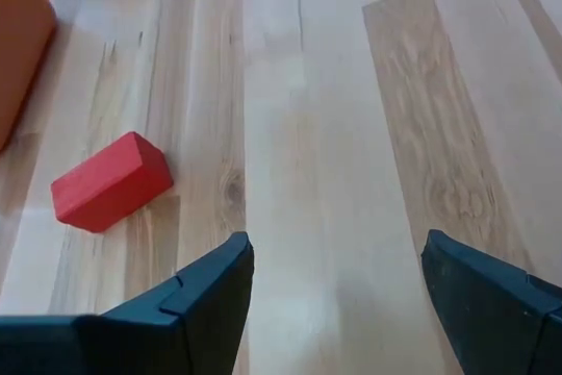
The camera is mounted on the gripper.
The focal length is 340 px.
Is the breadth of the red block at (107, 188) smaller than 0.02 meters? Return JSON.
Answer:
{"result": false}
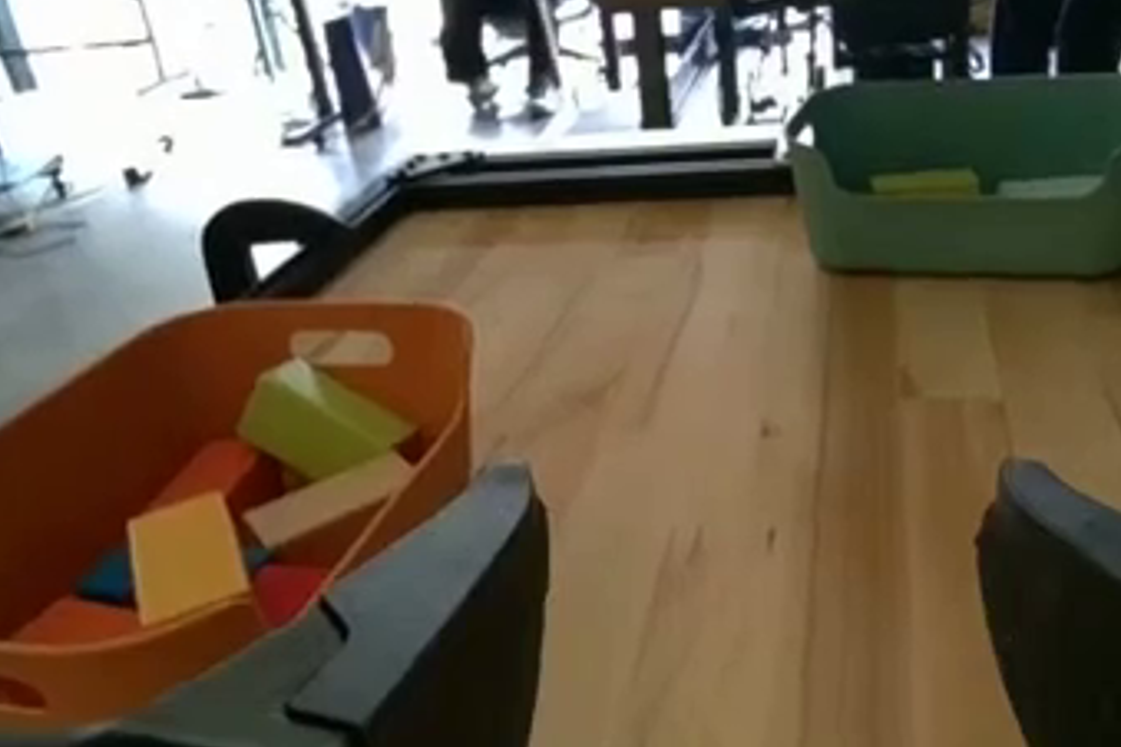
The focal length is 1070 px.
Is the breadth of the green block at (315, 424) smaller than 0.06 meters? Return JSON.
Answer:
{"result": true}
